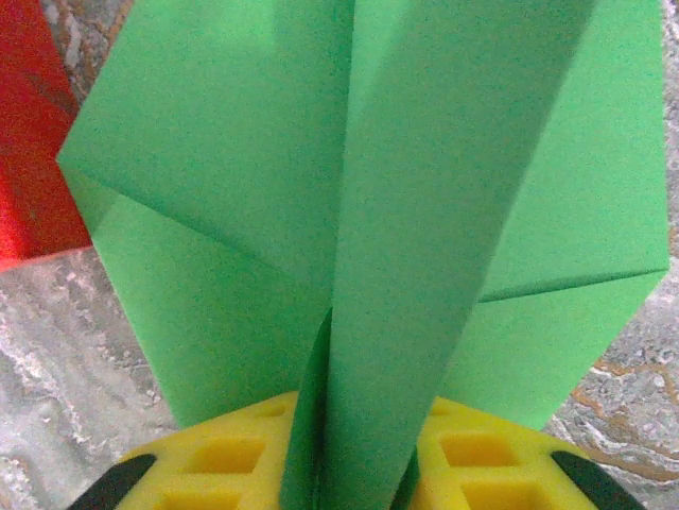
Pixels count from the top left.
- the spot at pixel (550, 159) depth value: 8.1 centimetres
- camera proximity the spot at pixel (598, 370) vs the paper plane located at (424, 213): the paper plane located at (424, 213)
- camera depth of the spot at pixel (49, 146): 7.2 centimetres
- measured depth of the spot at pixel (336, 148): 7.9 centimetres
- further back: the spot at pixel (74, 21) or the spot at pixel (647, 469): the spot at pixel (647, 469)
